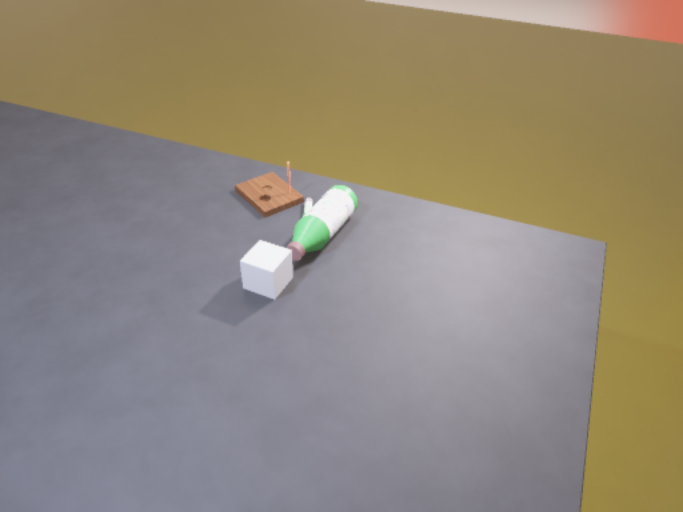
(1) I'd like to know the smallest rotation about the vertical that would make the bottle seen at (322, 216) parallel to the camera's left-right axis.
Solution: About 63°
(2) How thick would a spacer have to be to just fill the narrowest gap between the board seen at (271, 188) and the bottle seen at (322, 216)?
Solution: About 5.3 centimeters
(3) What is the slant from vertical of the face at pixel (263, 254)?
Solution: About 90°
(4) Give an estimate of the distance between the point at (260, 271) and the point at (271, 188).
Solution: About 29.4 centimeters
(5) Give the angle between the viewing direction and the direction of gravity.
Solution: About 50°
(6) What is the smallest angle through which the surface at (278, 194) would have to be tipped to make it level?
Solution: About 2°
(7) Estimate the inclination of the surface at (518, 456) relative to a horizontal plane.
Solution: About 0°
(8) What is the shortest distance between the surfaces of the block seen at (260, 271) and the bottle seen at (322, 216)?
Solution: About 2.3 centimeters
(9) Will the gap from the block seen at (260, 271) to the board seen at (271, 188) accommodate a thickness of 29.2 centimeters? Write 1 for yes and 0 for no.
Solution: 0
